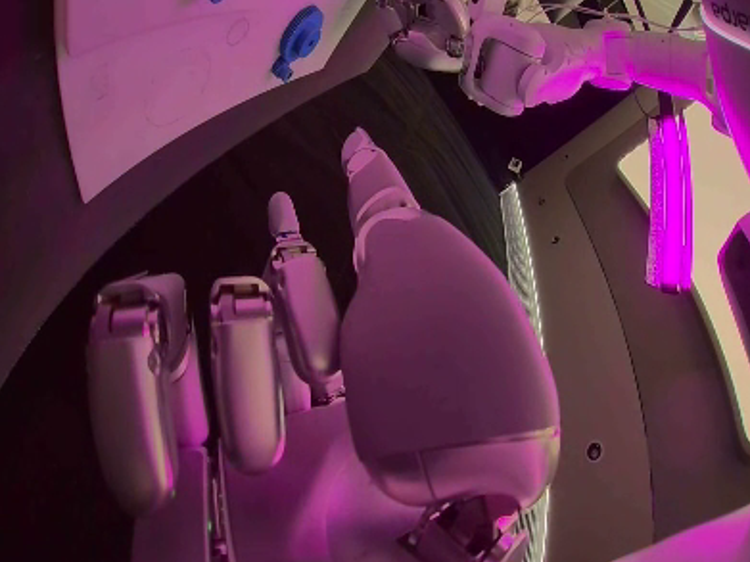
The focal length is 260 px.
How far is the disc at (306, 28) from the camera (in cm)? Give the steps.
Real size: about 5.8 cm
Endpoints: (286, 59), (319, 9)
Size in pixels = sqrt((319 - 286)^2 + (59 - 9)^2) = 60 px
Distance = focal length * real size / size in pixels = 260 * 5.8 / 60 = 25.1 cm
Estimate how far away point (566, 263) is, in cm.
134.8
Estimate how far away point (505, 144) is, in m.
2.372
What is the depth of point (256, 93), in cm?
28.2
